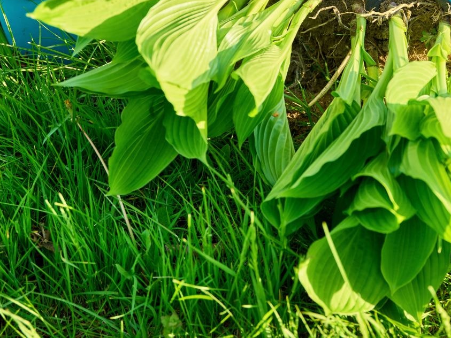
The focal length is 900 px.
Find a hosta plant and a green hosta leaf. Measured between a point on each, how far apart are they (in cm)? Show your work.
Hosta plant: pixel (188, 35), depth ≈ 92.4 cm
Green hosta leaf: pixel (317, 144), depth ≈ 92.4 cm
Gap across the image ≈ 17.5 cm
Depth gap = 92.4 - 92.4 = 0.0 cm
Distance = √(gap across the image² + depth gap²) = √(17.5² + 0.0²) = 17.5 cm
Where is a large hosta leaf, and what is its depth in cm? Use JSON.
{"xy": [182, 50], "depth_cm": 90.8}
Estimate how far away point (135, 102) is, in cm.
98.0
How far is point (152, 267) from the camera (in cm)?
94.3
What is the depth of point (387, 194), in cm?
86.8
